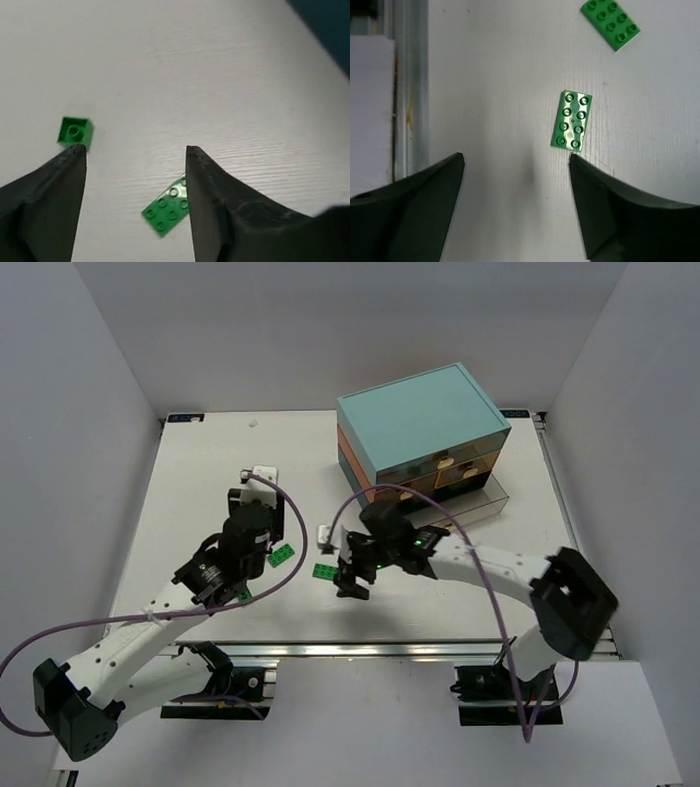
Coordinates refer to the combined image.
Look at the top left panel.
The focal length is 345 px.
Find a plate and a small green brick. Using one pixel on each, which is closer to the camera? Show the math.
Plate: pixel (169, 209), depth ≈ 35.2 cm
Small green brick: pixel (75, 130), depth ≈ 39.4 cm
Depths: 35.2 < 39.4
Closer to the camera: plate
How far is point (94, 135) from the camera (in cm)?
40.4
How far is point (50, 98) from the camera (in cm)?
43.1
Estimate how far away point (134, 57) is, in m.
0.435
